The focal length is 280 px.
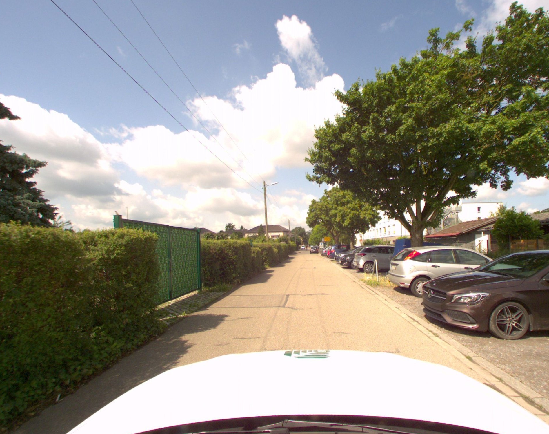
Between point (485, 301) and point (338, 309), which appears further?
point (338, 309)

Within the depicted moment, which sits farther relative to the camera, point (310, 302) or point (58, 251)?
point (310, 302)

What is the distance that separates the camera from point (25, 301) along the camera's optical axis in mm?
2946

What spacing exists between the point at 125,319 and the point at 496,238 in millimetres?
16212

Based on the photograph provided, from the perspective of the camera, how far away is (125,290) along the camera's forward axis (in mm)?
4487

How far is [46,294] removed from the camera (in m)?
3.16

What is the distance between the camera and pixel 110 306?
15.0 ft

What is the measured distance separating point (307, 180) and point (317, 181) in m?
0.81

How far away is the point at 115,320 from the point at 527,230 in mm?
15979

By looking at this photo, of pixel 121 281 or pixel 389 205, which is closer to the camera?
pixel 121 281

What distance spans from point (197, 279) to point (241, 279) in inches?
102

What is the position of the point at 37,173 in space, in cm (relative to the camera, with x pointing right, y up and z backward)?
(-1245, 218, -1664)

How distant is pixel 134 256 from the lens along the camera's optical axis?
15.7ft

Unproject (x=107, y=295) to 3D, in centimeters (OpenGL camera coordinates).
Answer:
(-253, -121, -453)

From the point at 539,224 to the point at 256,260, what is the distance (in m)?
13.8

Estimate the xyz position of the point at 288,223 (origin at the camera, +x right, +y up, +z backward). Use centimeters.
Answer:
(354, -156, -6308)

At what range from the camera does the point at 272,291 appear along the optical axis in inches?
370

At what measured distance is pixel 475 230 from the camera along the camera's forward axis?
18443 millimetres

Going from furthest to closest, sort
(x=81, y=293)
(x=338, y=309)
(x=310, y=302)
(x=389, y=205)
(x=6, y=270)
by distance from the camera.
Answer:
(x=389, y=205), (x=310, y=302), (x=338, y=309), (x=81, y=293), (x=6, y=270)

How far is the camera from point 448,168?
8571mm

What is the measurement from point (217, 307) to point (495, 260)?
6.44m

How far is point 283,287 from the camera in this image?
33.5 feet

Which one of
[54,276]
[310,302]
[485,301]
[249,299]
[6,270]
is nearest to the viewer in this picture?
[6,270]
